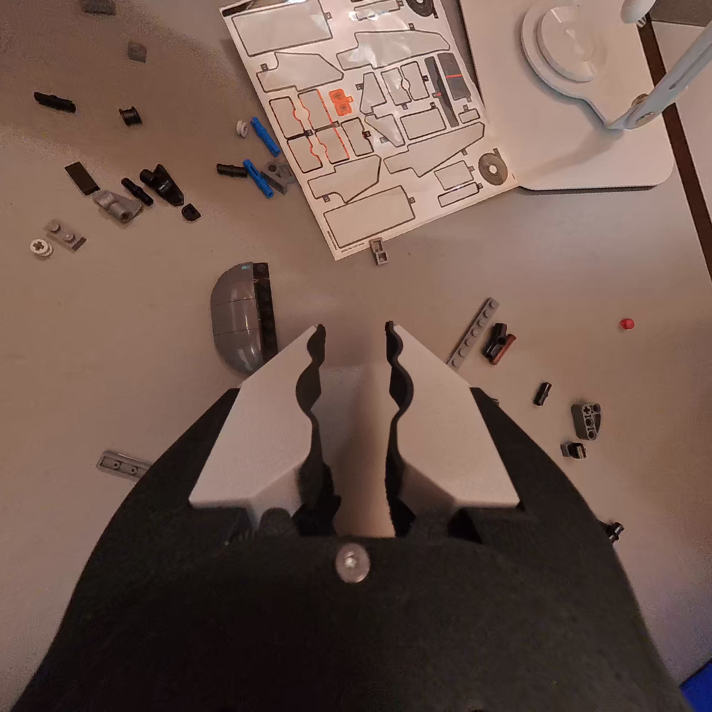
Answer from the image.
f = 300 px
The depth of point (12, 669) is thirteen centimetres.
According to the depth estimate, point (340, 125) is nineteen centimetres from the camera.
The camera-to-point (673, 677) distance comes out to nineteen centimetres.
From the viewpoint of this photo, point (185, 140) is seventeen centimetres away.
